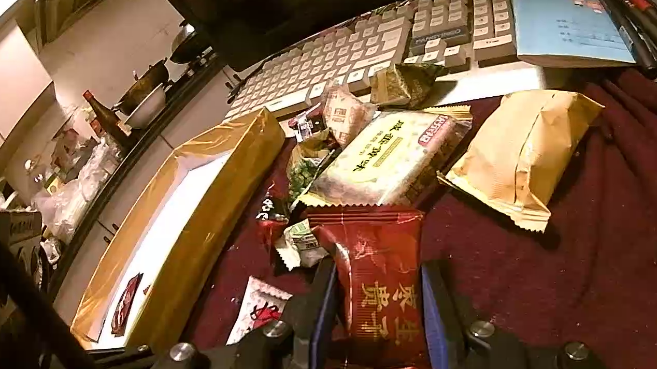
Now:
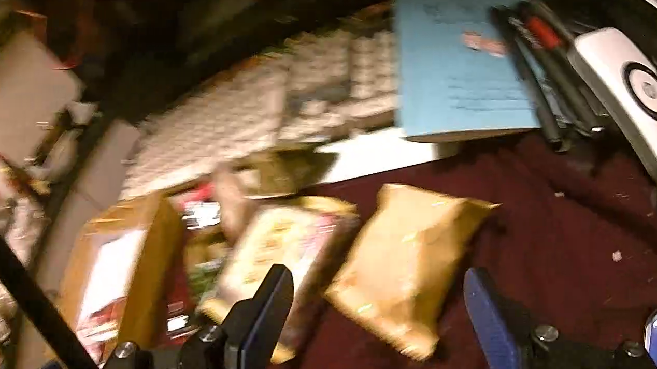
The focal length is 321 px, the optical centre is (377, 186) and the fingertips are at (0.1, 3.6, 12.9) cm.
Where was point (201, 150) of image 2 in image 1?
[317, 79]
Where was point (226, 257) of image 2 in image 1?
[334, 155]
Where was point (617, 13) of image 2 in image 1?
out of view
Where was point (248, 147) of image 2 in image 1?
[366, 73]
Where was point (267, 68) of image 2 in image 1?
[387, 17]
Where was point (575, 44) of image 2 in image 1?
out of view
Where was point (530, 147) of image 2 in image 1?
[629, 80]
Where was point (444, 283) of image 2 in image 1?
[558, 168]
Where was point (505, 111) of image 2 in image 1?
[607, 48]
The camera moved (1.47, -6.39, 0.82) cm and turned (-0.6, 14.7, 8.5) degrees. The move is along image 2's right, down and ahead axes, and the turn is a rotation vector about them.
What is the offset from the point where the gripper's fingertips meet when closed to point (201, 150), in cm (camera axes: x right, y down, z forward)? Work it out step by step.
Match in image 1: (317, 79)
Lens distortion: large, but it mostly cancels out here
With the camera's turn undone = (317, 79) rotated by (0.6, -14.7, -8.5) degrees = (208, 83)
Parallax in y = 83 - 150 = -67 px
Pixels from centre = 83 - 186 = -103 px
Depth = (focal length · move down - pixels from centre · move ahead) / parallax = (321 · (-6.39) - (-103) · 0.82) / (-67) = (-2051.19 - (-84.46)) / (-67) = -1966.73 / (-67) = 29.4 cm
Right of the camera ≈ -18.2 cm
Down from the camera ≈ -3.8 cm
From the fingertips = (right, down, depth) - fingertips = (-18.2, -3.8, 29.4) - (0.1, 3.6, 12.9) = (-18.3, -7.4, 16.5) cm
Would the fingertips close on that exact spot? no
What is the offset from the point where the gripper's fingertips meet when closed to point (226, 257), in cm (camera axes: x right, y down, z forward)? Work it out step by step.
Match in image 1: (334, 155)
Lens distortion: too large to triangulate
Depth ≈ 19.9 cm
Right of the camera ≈ -10.4 cm
Down from the camera ≈ 4.9 cm
From the fingertips = (right, down, depth) - fingertips = (-10.4, 4.9, 19.9) - (0.1, 3.6, 12.9) = (-10.5, 1.3, 7.0) cm
Would the fingertips close on that exact spot? no
